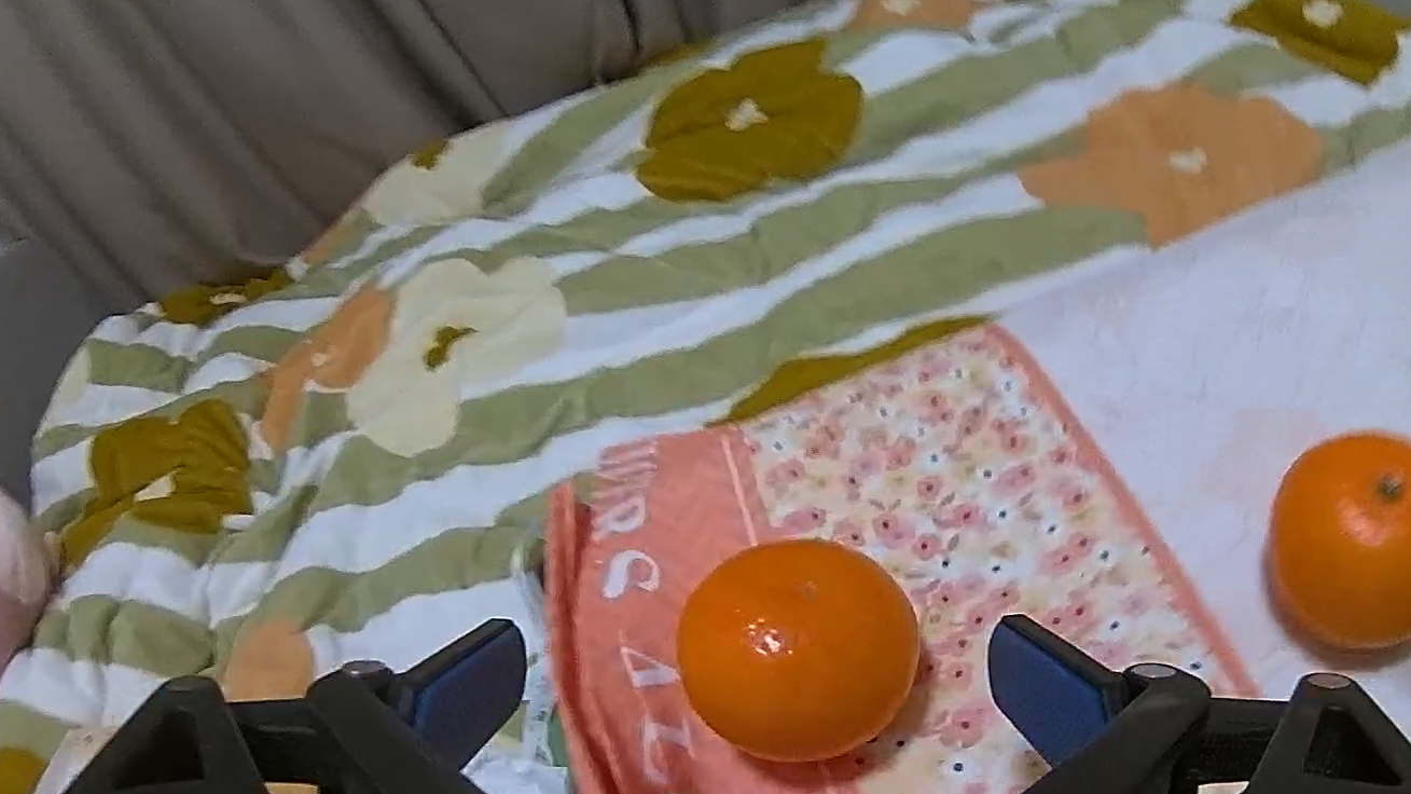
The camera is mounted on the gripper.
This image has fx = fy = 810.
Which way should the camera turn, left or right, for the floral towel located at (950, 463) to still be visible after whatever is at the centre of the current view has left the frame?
right
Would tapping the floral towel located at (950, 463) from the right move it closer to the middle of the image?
yes
